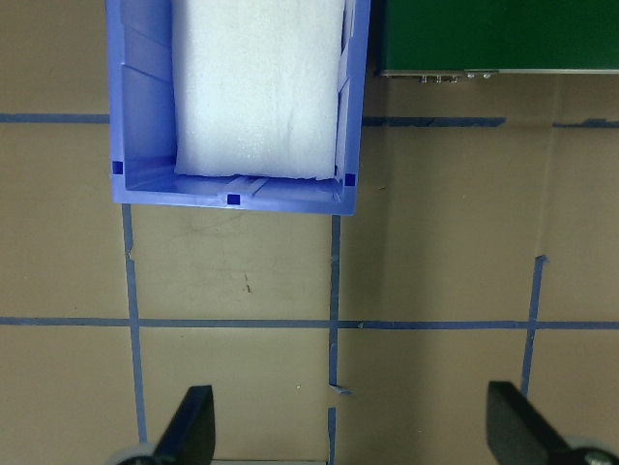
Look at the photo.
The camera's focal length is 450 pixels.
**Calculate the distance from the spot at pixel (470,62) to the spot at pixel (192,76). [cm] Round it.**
27 centimetres

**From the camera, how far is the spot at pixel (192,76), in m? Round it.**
0.45 metres

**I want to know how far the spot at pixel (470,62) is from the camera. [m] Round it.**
0.41 metres

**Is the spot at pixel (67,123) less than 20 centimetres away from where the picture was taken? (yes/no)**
no

